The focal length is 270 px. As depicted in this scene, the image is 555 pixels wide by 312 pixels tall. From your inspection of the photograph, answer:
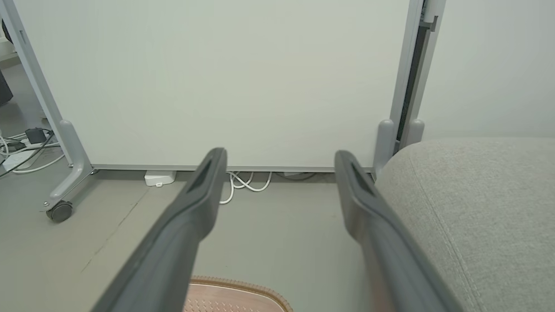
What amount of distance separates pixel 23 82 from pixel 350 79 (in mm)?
2599

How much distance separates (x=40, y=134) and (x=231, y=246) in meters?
1.09

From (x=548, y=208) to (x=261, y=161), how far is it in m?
0.67

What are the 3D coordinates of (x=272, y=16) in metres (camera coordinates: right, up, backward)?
(-0.012, 0.323, -0.613)

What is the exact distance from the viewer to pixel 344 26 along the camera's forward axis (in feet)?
2.01

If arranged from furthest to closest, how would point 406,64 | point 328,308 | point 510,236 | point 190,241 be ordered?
point 406,64, point 328,308, point 510,236, point 190,241

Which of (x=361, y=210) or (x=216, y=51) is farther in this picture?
(x=216, y=51)

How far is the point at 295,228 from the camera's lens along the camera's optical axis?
74.8cm

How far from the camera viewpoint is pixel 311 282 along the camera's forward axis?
616 mm

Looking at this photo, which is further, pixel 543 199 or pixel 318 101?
pixel 318 101

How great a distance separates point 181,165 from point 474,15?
0.88 m

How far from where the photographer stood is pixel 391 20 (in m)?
0.60

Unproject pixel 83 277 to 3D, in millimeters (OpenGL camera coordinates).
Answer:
(-462, -290, -647)

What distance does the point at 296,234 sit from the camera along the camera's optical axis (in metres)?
0.73

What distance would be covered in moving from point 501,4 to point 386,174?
47.9 cm

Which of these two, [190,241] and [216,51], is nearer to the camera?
[190,241]

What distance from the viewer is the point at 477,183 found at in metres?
0.33

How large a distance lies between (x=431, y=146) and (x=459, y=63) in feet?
1.15

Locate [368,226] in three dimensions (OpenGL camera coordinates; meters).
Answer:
(0.025, -0.019, -0.074)

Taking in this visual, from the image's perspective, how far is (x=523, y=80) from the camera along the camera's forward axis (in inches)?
24.82

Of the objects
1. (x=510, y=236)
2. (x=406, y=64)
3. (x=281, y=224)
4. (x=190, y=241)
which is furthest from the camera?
(x=281, y=224)

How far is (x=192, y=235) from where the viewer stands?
7.8 centimetres

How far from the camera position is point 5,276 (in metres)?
0.65
